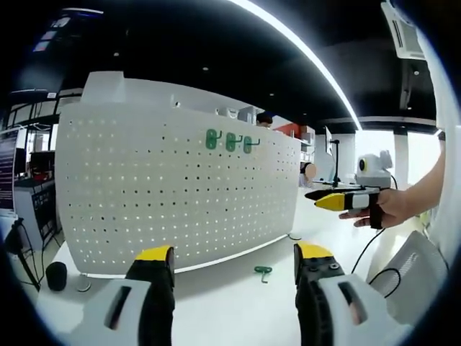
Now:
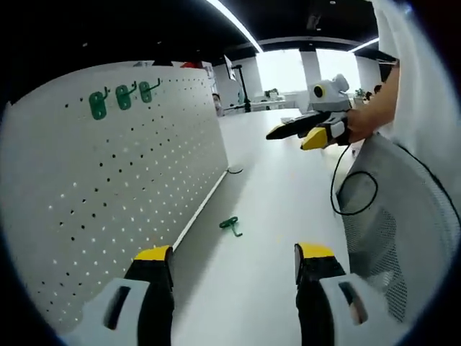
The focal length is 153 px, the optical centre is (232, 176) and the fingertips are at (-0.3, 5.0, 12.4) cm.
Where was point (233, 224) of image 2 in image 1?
[266, 273]
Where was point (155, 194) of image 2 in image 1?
[221, 219]
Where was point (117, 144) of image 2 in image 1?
[214, 171]
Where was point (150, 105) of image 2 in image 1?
[248, 156]
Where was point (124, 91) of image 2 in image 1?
[232, 138]
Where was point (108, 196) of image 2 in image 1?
[180, 200]
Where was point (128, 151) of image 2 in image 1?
[220, 180]
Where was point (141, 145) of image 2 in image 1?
[230, 181]
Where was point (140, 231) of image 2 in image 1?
[185, 237]
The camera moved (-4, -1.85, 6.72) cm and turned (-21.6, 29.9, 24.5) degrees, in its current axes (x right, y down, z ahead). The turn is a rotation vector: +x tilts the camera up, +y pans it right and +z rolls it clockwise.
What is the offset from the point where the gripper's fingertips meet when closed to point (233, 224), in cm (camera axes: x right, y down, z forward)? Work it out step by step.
Match in image 1: (266, 273)
Lens distortion: too large to triangulate
Depth ≈ 33.4 cm
Right of the camera ≈ 0.2 cm
Down from the camera ≈ 10.9 cm
Offset = (right, down, depth) − fingertips = (0.2, 10.9, 33.4) − (-0.3, 5.0, 12.4) = (0.5, 5.9, 21.0) cm
Between the fingers? no
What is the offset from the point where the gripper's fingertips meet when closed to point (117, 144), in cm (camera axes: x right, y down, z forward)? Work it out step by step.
Match in image 1: (214, 171)
Lens distortion: too large to triangulate
Depth ≈ 18.1 cm
Right of the camera ≈ -17.7 cm
Down from the camera ≈ -4.8 cm
Offset = (right, down, depth) − fingertips = (-17.7, -4.8, 18.1) − (-0.3, 5.0, 12.4) = (-17.4, -9.8, 5.7) cm
Between the fingers? no
